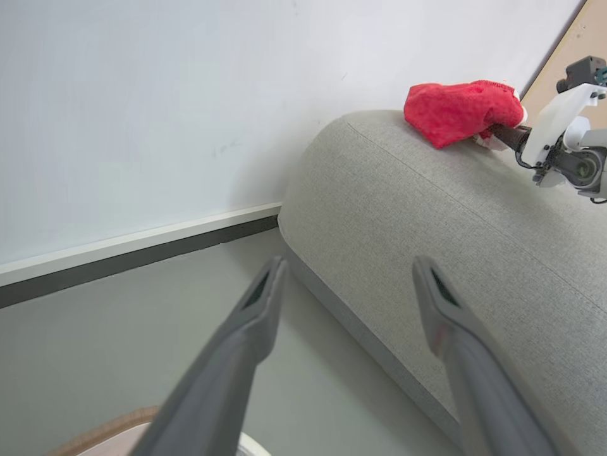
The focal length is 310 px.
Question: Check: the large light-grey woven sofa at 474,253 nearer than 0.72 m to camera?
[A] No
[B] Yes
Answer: [B] Yes

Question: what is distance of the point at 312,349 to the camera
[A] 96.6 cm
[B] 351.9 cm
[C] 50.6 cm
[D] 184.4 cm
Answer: [C] 50.6 cm

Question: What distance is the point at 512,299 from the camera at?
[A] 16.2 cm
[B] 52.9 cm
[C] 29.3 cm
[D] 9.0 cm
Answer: [C] 29.3 cm

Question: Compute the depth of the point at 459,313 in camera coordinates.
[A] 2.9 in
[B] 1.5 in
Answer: [A] 2.9 in

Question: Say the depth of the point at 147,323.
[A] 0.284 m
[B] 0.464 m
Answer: [B] 0.464 m

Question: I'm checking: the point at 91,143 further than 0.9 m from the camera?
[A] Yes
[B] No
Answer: [B] No

